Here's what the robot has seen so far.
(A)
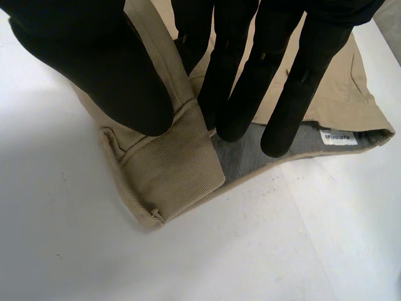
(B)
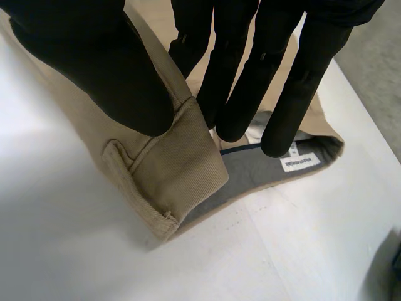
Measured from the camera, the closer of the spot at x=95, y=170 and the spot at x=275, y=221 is the spot at x=95, y=170.
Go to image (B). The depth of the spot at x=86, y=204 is 155 millimeters.
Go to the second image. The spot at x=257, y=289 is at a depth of 201 millimeters.
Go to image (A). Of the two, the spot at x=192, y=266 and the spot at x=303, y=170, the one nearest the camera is the spot at x=192, y=266.
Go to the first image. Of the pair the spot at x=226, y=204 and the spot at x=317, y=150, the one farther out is the spot at x=317, y=150.
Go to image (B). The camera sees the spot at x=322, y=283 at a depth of 248 millimeters.
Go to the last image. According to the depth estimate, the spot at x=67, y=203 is 151 millimeters from the camera.
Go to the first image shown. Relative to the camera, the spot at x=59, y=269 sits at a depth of 122 millimeters.
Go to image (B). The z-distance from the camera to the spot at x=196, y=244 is 185 millimeters.
